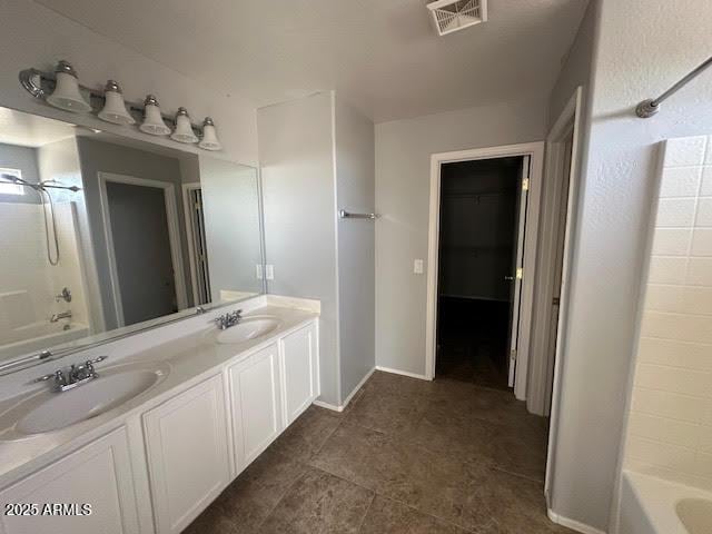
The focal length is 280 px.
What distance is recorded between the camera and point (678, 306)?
1154 millimetres

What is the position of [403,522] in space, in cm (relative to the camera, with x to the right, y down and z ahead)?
(24, 131, 144)

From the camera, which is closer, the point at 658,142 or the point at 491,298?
the point at 658,142

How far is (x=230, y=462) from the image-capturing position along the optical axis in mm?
1525

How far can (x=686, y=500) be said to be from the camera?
45.6 inches

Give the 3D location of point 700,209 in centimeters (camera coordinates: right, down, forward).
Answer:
(135, -22, 110)

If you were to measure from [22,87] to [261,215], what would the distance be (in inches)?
53.8

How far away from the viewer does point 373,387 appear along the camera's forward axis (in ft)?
8.76

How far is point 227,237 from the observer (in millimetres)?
2186

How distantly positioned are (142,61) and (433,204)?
2.20 m

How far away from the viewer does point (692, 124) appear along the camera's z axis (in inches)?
42.7

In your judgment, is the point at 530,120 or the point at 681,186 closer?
the point at 681,186

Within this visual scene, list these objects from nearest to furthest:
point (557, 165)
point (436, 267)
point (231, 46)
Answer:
point (231, 46)
point (557, 165)
point (436, 267)

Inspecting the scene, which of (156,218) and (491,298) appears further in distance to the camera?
(491,298)

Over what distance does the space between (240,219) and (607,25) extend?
2313 mm

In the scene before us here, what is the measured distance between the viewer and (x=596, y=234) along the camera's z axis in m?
1.23

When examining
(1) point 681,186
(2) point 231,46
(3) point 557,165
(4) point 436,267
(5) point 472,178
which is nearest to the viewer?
(1) point 681,186

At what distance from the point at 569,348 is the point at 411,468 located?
118 centimetres

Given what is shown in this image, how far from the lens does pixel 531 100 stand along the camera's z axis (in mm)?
2133

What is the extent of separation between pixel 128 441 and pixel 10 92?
1489mm

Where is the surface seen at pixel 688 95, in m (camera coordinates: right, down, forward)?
(1.27, -0.66, 1.07)

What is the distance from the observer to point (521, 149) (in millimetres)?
2211

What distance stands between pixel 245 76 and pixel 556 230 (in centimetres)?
237
